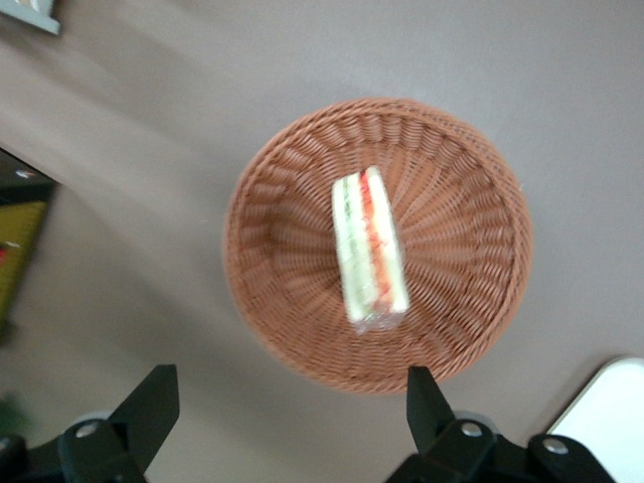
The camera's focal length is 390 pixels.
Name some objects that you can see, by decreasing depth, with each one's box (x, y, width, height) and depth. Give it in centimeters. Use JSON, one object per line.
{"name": "white rectangular object", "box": [548, 358, 96, 125], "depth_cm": 44.1}
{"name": "black and yellow box", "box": [0, 149, 55, 179], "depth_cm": 41.0}
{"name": "brown wicker basket", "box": [224, 99, 307, 294], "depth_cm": 39.8}
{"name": "wrapped sandwich", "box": [332, 166, 78, 167], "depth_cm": 31.2}

